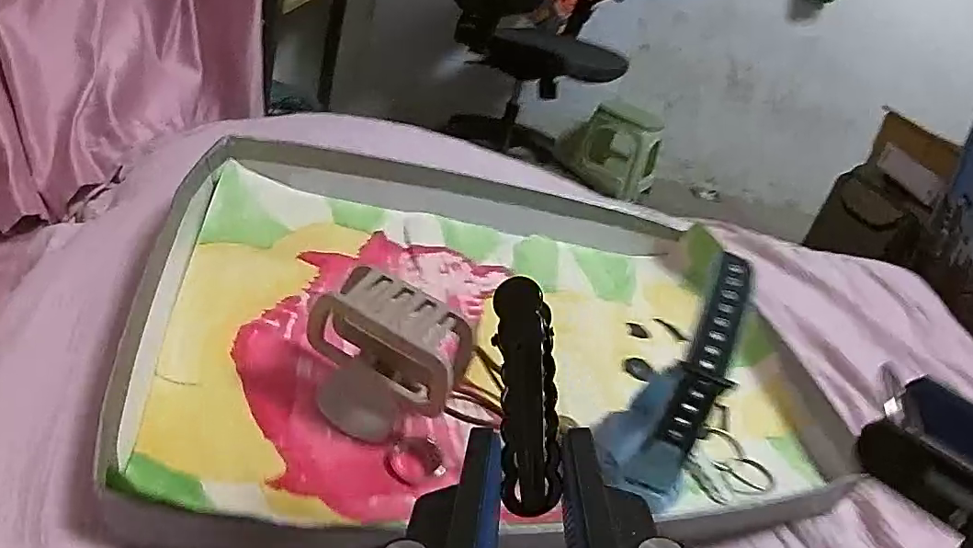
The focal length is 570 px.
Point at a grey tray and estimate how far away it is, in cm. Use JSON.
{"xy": [152, 305], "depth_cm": 19.2}
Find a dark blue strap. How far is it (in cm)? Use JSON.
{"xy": [708, 360], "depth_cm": 20.3}
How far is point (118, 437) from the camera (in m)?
0.140
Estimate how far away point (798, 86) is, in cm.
218.1
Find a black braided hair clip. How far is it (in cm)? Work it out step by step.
Pixel: (526, 360)
Endpoints: (520, 276), (533, 518)
Size in pixels = sqrt((533 - 520)^2 + (518 - 276)^2) = 242 px
Actual size: about 5.4 cm
Distance = focal length * actual size / size in pixels = 570 * 5.4 / 242 = 12.7 cm
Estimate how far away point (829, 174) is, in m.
2.470
